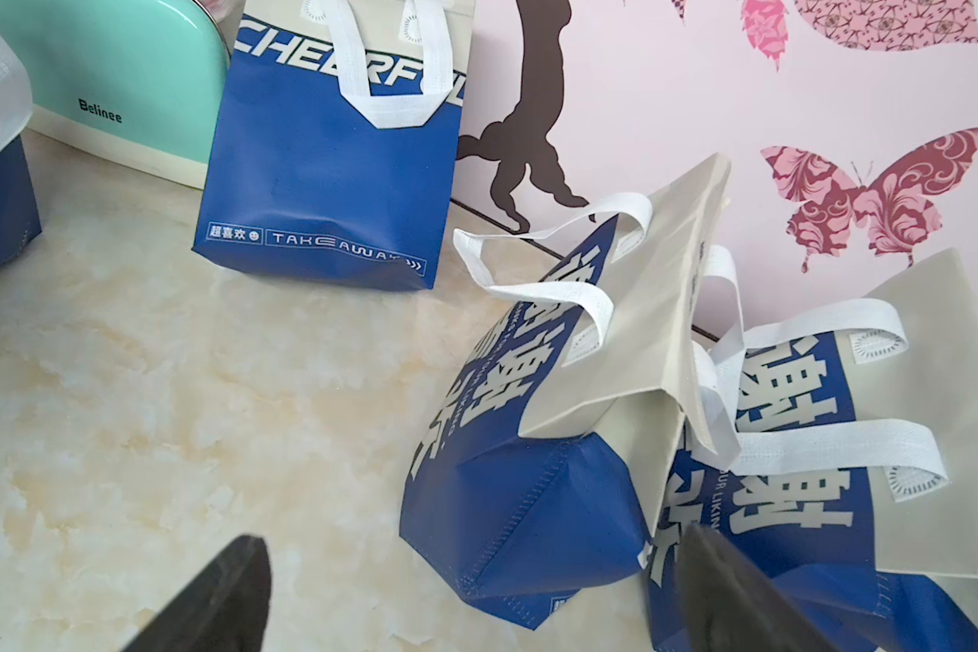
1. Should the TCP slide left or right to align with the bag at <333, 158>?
Left.
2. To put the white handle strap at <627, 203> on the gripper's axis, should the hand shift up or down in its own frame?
Down.
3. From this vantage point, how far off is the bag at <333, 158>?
42.5 centimetres.
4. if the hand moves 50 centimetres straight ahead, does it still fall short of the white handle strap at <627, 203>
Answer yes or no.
No.
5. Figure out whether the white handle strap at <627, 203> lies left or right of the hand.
Right.
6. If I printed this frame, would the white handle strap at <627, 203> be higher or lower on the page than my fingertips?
Higher.
